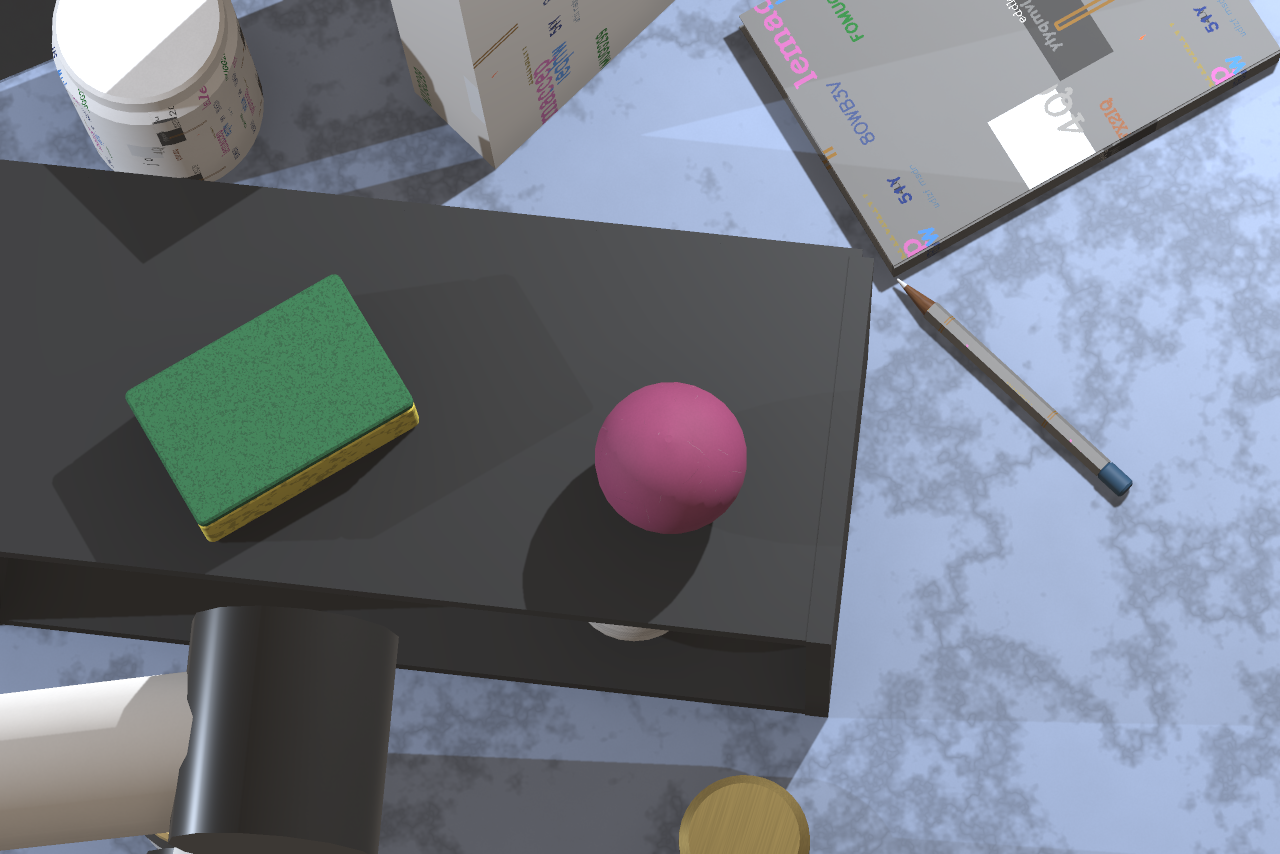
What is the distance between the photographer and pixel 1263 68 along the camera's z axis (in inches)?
74.28

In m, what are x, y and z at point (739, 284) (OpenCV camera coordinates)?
(0.041, -0.059, 1.712)

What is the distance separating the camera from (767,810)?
1675 millimetres

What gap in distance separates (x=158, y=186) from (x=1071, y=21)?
43.3 centimetres

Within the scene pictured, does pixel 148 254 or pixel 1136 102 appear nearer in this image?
pixel 148 254

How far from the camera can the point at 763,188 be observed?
188.4 centimetres

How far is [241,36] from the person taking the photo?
182.4cm

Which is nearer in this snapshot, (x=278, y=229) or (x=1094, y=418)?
(x=278, y=229)

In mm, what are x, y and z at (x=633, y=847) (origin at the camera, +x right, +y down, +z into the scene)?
(-3, 183, 1808)

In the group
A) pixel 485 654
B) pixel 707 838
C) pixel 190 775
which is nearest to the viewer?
pixel 190 775

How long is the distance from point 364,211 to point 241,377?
0.098m

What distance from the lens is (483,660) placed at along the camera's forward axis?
1822mm

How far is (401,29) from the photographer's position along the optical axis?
1.817m

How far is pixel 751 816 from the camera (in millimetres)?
1674

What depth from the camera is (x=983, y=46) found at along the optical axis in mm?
1882

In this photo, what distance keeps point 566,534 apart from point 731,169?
0.874ft

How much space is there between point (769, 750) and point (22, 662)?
333mm

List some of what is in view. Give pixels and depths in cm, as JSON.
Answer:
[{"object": "ball", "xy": [670, 458], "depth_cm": 163.1}, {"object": "sponge", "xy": [273, 407], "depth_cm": 167.0}]
